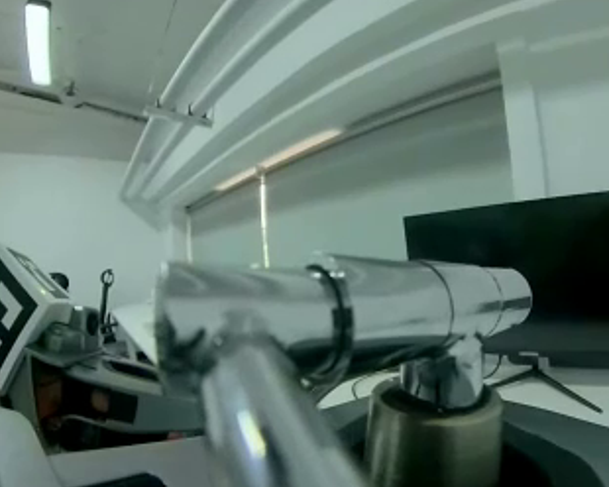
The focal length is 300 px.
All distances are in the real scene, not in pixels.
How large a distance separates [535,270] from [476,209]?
190 mm

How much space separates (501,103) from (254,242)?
184.6 cm

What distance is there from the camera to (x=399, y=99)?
45.69 inches

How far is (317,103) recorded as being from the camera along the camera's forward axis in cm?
139.4

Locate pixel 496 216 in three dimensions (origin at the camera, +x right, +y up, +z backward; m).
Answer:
(0.398, 0.059, -0.536)

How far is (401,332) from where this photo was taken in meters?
0.062

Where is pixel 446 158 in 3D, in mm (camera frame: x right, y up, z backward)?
(535, 346, -1044)

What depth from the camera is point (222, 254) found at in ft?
9.030

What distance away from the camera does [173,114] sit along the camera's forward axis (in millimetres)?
1761

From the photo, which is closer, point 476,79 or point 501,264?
point 501,264

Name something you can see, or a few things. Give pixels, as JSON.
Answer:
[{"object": "shiny tube", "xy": [372, 305]}]

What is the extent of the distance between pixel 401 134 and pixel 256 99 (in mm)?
859

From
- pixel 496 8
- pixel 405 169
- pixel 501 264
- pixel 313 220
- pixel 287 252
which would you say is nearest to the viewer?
pixel 501 264

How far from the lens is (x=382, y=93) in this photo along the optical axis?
1.144 meters

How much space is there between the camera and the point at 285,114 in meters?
1.613

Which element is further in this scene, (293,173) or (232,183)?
(232,183)

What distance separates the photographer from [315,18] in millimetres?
1245

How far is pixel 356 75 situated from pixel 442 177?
0.587m
